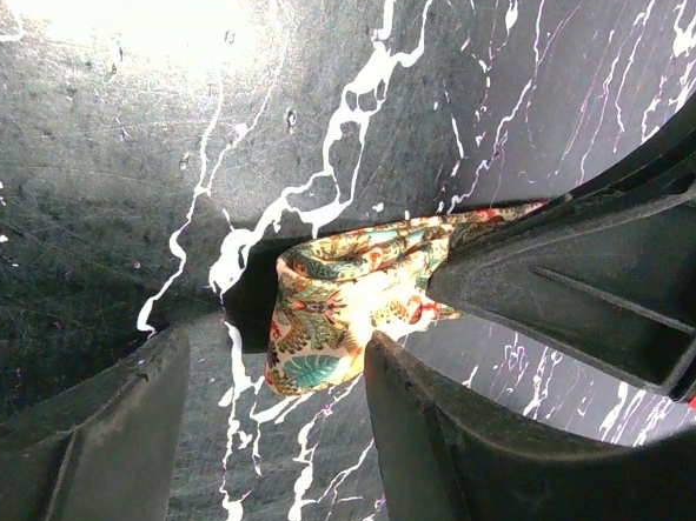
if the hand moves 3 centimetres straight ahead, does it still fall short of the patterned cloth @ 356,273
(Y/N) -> N
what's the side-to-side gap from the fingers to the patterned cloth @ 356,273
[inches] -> 0.9 inches to the right.
